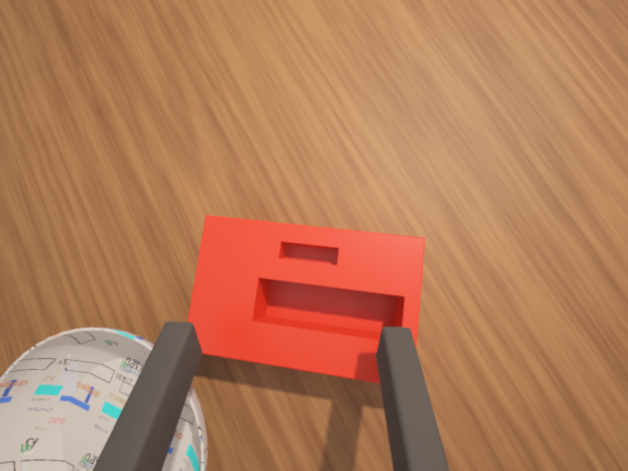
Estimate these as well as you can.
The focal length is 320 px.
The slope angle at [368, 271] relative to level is 0 deg.
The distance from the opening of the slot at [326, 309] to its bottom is 2cm.
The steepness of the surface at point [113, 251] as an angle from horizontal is 0 deg.
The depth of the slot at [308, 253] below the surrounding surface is 1cm.
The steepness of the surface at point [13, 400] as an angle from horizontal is 62 deg.
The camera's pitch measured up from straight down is 11 deg.
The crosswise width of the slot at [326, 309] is 2cm.
